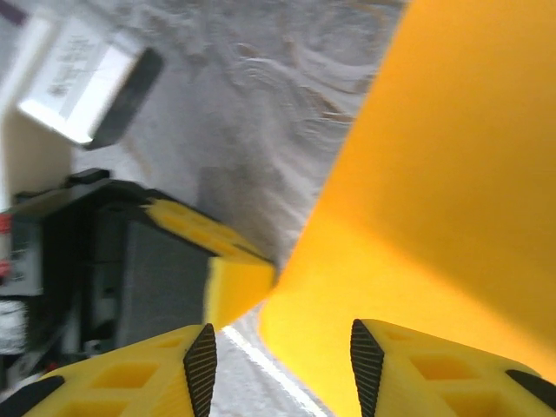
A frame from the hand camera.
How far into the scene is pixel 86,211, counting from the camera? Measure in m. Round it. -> roughly 0.13 meters
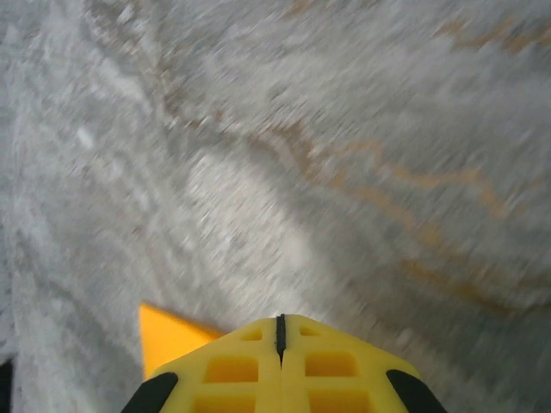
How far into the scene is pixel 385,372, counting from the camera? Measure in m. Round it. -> roughly 0.06 meters
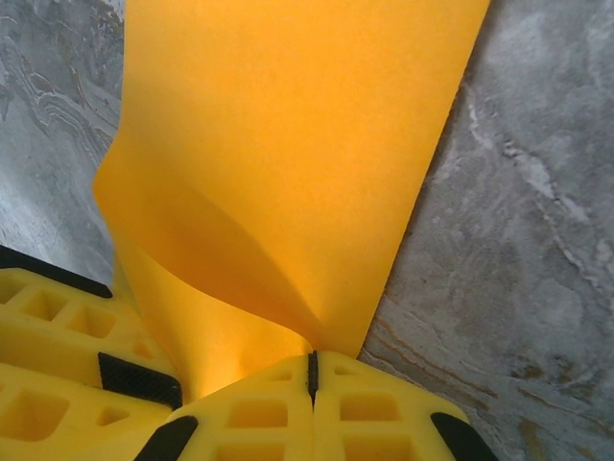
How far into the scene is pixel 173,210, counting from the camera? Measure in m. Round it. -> roughly 0.11 meters
